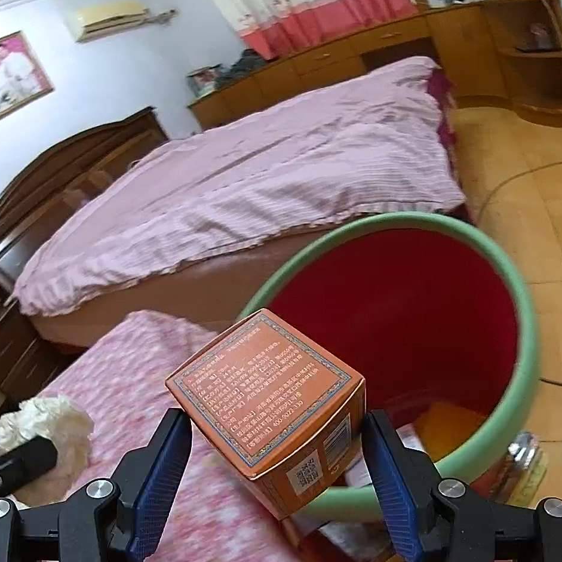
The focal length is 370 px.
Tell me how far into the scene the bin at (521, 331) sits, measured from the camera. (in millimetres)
185 millimetres

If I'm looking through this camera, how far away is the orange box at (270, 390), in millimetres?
105 millimetres

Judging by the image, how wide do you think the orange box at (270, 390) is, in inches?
2.3 inches

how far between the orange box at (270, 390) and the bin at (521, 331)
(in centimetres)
16.7 centimetres

